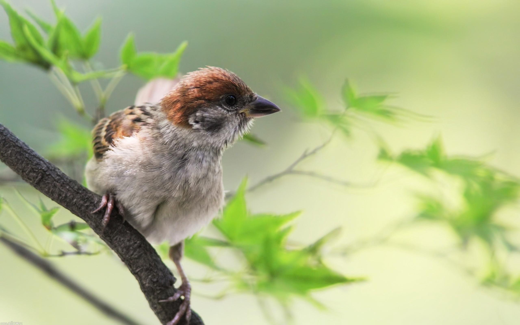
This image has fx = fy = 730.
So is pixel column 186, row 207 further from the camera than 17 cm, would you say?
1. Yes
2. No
1. Yes
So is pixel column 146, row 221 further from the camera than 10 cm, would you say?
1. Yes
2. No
1. Yes
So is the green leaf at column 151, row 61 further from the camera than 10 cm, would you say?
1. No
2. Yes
2. Yes
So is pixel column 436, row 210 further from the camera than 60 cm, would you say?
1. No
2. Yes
1. No
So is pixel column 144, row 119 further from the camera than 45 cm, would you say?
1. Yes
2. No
2. No
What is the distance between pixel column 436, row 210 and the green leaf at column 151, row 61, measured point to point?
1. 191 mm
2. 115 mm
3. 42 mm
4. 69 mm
2. 115 mm
